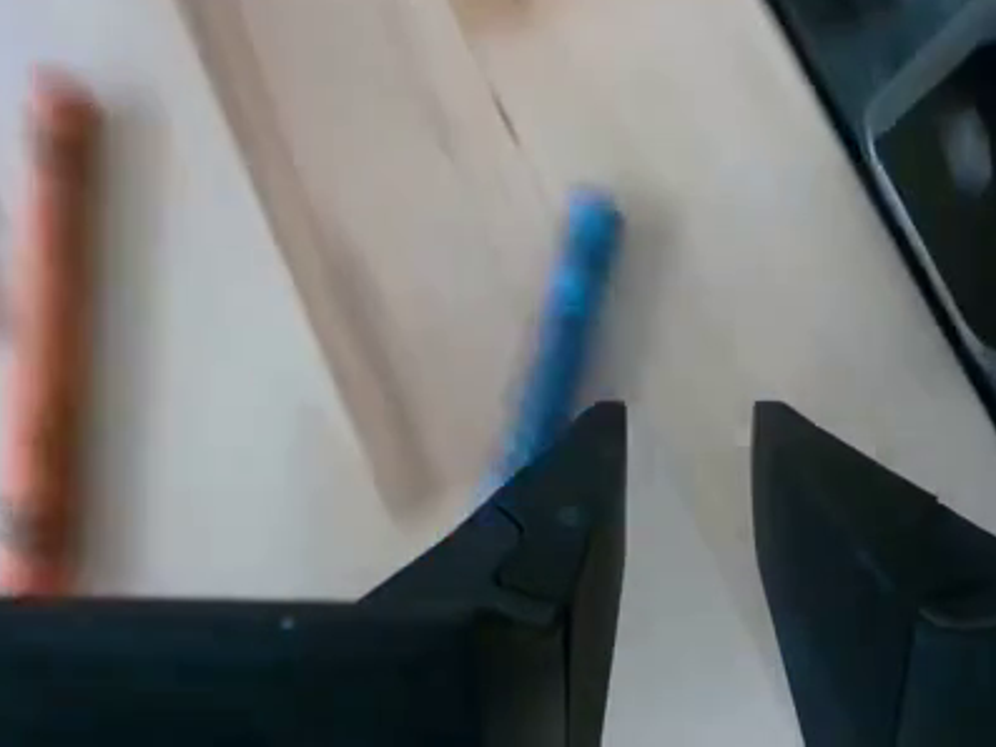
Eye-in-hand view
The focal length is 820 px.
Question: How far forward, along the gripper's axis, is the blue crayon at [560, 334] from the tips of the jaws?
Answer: 0.020 m

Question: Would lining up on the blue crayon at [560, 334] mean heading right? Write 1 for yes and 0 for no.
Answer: 0

